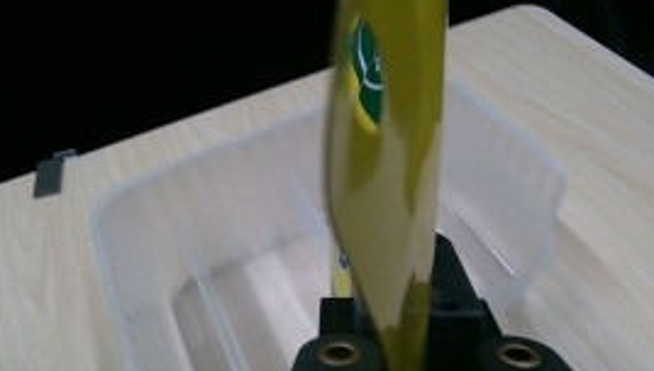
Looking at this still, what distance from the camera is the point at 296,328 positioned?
1.088ft

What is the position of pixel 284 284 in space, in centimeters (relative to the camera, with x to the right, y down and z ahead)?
(-2.9, 6.7, 35.8)

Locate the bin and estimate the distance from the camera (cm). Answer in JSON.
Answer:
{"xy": [130, 264], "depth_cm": 30.9}

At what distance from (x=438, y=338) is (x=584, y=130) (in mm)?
416

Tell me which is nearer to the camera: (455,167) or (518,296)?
(518,296)

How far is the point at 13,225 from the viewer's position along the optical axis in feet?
1.382

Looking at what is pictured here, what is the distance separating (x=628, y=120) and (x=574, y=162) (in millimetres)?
72

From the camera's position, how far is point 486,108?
0.322 m

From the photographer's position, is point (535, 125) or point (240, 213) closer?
point (240, 213)

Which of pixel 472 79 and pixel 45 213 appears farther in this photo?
pixel 472 79

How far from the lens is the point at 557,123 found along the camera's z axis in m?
0.443

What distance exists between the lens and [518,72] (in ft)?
1.632

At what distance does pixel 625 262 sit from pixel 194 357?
11.29 inches

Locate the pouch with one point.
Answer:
(389,140)

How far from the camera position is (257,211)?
357 millimetres

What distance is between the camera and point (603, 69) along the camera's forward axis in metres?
0.489

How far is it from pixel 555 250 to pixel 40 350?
34.6cm

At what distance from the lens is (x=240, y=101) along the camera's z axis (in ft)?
1.666

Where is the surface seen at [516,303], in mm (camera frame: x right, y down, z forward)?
(120, 75, 326)
